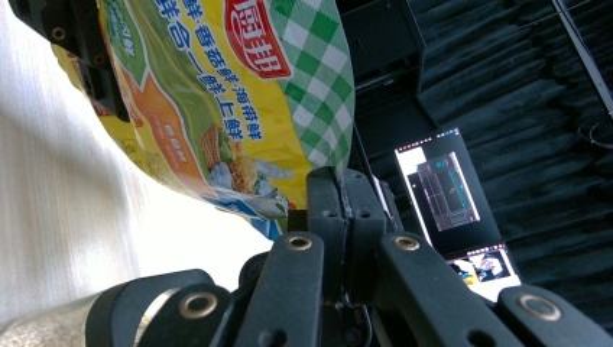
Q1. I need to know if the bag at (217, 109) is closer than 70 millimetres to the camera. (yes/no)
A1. No.

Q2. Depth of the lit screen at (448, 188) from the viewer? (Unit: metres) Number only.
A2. 1.71

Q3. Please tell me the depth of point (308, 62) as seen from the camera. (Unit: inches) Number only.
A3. 4

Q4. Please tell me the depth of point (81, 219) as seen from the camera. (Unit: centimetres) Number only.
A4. 22

